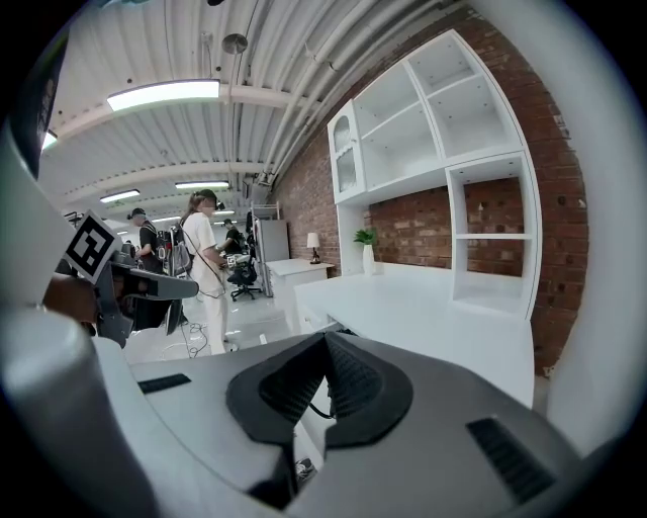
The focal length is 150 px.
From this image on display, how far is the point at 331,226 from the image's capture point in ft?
5.580

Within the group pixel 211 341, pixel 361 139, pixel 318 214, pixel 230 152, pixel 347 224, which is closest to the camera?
pixel 361 139

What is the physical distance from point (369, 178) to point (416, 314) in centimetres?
71.1

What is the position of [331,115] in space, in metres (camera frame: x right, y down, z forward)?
(0.063, -1.633, 1.400)

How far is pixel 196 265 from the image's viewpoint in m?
1.026

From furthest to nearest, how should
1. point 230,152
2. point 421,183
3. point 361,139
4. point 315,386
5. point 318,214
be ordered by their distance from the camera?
1. point 230,152
2. point 318,214
3. point 361,139
4. point 421,183
5. point 315,386

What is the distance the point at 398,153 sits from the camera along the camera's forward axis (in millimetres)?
800

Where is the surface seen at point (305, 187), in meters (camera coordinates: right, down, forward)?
(-0.294, -1.033, 2.152)

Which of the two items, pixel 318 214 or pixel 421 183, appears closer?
pixel 421 183

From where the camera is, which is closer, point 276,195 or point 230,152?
point 230,152

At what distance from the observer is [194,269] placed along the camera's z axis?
1022 mm

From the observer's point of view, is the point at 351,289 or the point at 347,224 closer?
the point at 351,289

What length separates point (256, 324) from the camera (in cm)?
188.6

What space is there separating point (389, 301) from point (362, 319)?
6.74 inches

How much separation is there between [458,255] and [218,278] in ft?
5.186

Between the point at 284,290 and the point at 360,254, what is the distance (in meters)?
0.849

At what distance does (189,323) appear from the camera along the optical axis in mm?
1849

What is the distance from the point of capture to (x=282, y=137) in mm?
2118

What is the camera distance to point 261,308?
2.397 meters

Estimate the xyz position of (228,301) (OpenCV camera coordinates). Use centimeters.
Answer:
(-190.9, 88.5, 267.9)

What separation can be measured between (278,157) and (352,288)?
2.585 metres

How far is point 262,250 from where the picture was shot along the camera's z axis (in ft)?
9.013

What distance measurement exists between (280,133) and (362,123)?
4.933 feet
